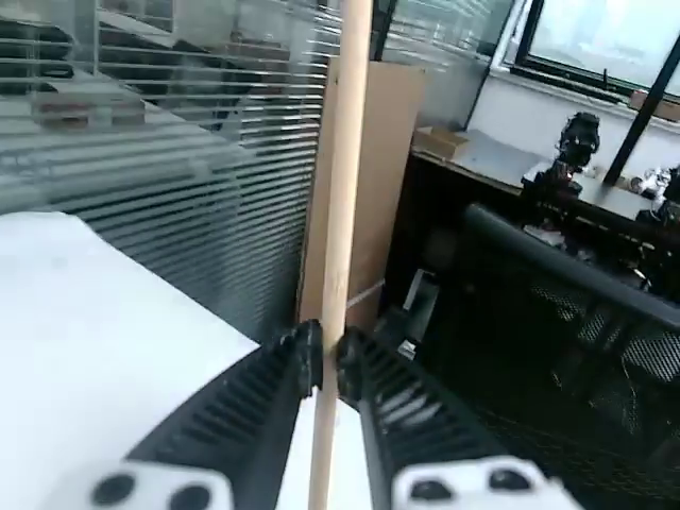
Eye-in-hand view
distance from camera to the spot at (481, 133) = 2167 millimetres
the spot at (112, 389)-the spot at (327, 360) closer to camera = The spot at (327, 360)
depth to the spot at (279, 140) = 1105 millimetres
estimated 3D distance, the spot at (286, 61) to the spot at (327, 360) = 1018 millimetres
